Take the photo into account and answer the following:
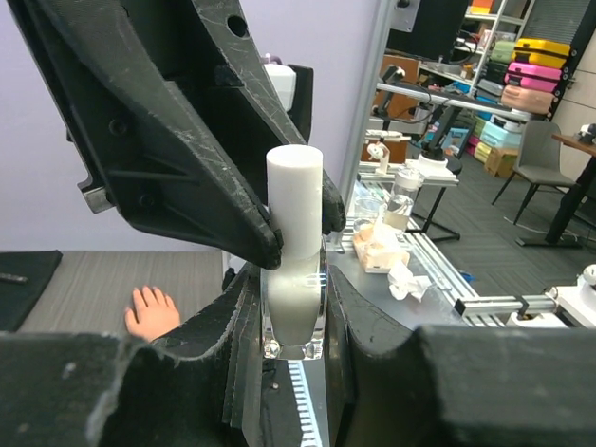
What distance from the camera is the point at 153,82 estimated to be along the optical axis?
0.11 m

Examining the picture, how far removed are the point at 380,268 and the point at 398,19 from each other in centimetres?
58.5

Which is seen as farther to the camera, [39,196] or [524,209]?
[524,209]

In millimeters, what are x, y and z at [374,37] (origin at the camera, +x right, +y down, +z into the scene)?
(152, -369, 735)

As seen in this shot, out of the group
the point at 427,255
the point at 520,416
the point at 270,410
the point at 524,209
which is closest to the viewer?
the point at 520,416

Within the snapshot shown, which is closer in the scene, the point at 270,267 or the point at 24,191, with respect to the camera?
the point at 270,267

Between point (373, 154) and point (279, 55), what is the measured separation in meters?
0.72

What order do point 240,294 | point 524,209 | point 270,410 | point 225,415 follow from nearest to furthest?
1. point 225,415
2. point 240,294
3. point 270,410
4. point 524,209

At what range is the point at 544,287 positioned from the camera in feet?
7.85

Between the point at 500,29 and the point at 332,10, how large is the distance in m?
4.56

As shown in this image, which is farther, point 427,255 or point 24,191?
point 427,255

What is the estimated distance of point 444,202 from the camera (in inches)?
131.86

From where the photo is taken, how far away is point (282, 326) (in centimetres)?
11.6

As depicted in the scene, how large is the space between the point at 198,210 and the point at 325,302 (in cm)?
5.1

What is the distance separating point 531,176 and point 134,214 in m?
3.46

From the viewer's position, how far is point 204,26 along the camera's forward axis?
0.12 m

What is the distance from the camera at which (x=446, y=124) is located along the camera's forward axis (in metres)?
1.37

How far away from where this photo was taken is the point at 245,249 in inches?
4.37

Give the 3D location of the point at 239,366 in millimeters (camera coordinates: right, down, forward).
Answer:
(-12, 30, 79)

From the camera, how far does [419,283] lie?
0.82 meters

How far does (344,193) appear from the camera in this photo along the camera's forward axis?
91.5 cm

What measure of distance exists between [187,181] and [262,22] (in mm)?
678

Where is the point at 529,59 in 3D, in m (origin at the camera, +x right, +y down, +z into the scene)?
(2.425, -1.722, 3.849)
